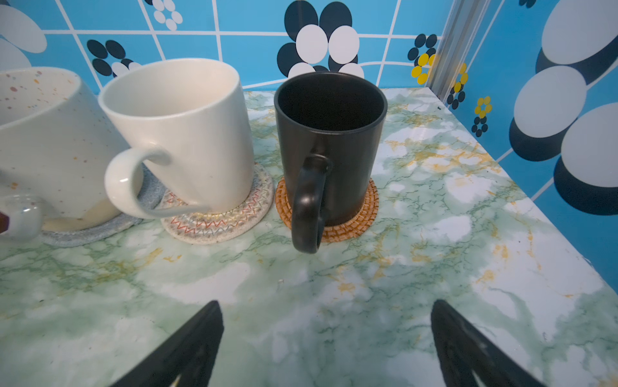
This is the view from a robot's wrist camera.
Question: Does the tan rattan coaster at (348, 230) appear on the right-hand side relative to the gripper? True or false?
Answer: True.

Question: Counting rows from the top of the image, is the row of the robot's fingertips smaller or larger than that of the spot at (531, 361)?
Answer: Smaller.

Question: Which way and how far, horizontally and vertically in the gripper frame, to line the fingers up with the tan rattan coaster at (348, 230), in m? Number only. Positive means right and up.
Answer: (0.025, -0.033)

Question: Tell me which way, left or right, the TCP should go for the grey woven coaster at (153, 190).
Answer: left

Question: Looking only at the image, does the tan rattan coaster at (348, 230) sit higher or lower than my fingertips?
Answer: Higher.

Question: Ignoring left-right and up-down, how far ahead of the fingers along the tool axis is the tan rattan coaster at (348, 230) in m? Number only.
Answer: 0.101

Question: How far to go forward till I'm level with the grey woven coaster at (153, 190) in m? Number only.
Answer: 0.131

